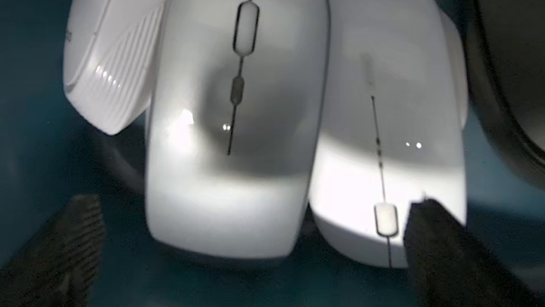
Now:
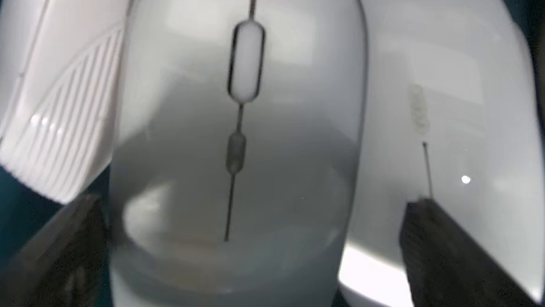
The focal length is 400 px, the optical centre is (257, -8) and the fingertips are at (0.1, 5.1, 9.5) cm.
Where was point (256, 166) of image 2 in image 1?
[251, 100]
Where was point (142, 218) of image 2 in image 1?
[170, 139]
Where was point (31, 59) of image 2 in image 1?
[102, 23]
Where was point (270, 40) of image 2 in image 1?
[263, 14]
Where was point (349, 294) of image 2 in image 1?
[318, 218]
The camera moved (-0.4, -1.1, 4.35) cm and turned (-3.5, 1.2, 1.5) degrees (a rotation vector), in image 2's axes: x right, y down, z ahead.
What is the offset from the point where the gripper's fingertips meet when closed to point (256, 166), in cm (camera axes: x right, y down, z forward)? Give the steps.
Same point in image 1: (251, 100)
Lens distortion: small
Without the rotation = (251, 100) rotated by (3.5, -1.2, -1.5) degrees = (245, 74)
Disparity in y = 74 - 166 = -92 px
Pixels from centre = 74 - (-8) = 82 px
Depth = (focal length * move down - pixels from centre * move ahead) / disparity = (400 * (-1.1) - 82 * 4.35) / (-92) = (-440 - 356.7) / (-92) = -796.7 / (-92) = 8.7 cm
Right of the camera ~ 0.0 cm
Down from the camera ~ 3.5 cm
From the fingertips = (right, down, depth) - fingertips = (0.0, 3.5, 8.7) - (0.1, 5.1, 9.5) = (-0.1, -1.6, -0.8) cm
Between the fingers? maybe
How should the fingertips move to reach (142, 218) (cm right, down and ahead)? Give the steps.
Same point in image 1: (170, 139)
Lens distortion: small
Without the rotation = (170, 139) rotated by (3.5, -1.2, -1.5) degrees = (167, 115)
Disparity in y = 115 - 218 = -103 px
Pixels from centre = 115 - (-8) = 123 px
Depth = (focal length * move down - pixels from centre * move ahead) / disparity = (400 * (-1.1) - 123 * 4.35) / (-103) = (-440 - 535.05) / (-103) = -975.05 / (-103) = 9.5 cm
Right of the camera ~ -2.7 cm
Down from the camera ~ 5.0 cm
From the fingertips = (right, down, depth) - fingertips = (-2.7, 5.0, 9.5) - (0.1, 5.1, 9.5) = (-2.8, -0.1, 0.0) cm
Between the fingers? maybe
